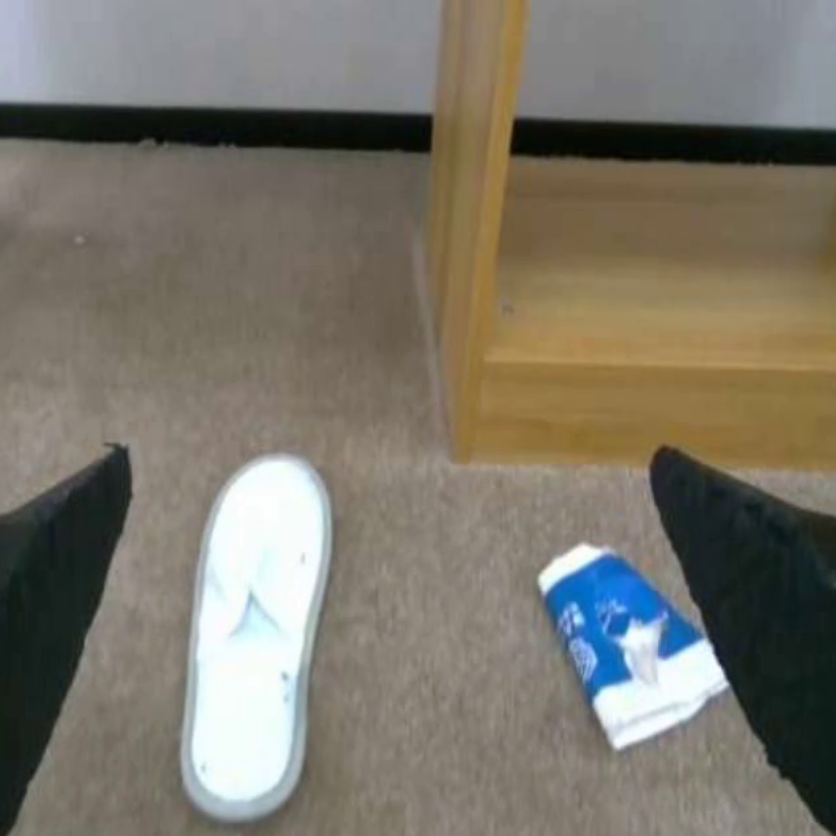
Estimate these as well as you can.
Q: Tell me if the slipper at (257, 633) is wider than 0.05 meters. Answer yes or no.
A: yes
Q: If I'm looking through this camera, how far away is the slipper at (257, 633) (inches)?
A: 18.5 inches
